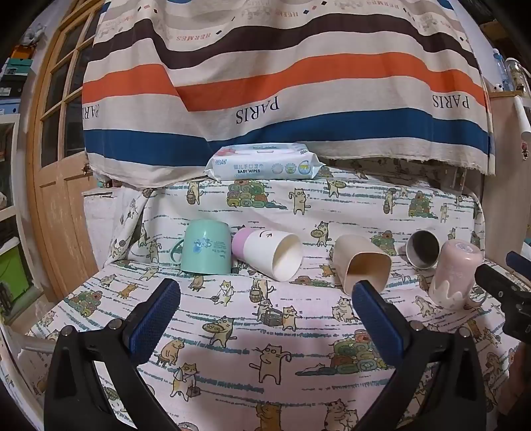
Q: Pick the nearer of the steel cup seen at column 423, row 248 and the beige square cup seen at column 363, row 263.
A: beige square cup
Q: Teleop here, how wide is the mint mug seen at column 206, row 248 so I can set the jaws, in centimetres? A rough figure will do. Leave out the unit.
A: 8
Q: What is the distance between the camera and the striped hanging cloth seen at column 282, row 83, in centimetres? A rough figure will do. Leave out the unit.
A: 38
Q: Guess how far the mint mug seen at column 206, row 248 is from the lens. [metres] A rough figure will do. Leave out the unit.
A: 0.32
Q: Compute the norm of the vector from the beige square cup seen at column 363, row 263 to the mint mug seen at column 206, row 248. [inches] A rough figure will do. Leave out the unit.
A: 10
